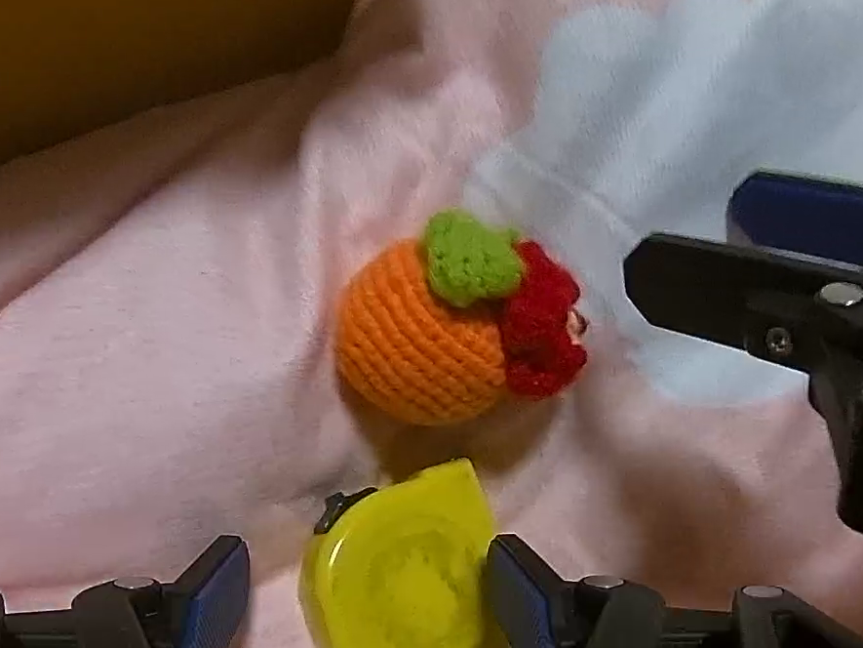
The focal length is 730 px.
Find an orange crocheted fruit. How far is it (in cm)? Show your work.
Location: (424, 358)
Edge pixels: (349, 283), (489, 408)
Apparent size = √((489 - 349)² + (408 - 283)²) = 188 px
True size ≈ 4.0 cm
Depth = focal length × true size / apparent size = 730 × 4.0 / 188 = 15.5 cm
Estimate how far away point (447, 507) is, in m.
0.150
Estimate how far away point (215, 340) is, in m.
0.165
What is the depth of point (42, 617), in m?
0.094
